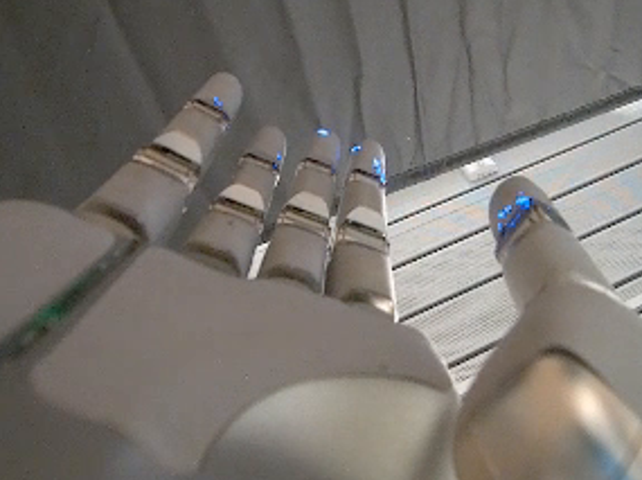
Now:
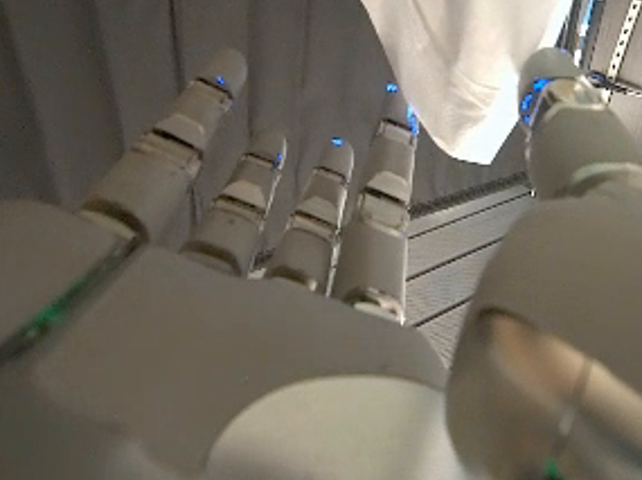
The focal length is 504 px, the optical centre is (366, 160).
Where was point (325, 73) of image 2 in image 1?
out of view
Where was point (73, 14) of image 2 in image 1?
out of view
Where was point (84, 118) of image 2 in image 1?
[329, 36]
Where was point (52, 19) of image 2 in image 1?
out of view
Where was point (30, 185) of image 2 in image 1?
[294, 98]
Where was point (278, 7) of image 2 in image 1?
out of view
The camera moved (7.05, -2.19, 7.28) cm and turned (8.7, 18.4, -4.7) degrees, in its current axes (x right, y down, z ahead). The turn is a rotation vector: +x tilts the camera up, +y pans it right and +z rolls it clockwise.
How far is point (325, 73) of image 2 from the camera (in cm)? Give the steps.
Match in image 1: out of view, so can't triangulate
Depth by eye ≈ 77.1 cm
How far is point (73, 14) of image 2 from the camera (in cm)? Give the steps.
Match in image 1: out of view, so can't triangulate
Depth by eye ≈ 56.6 cm
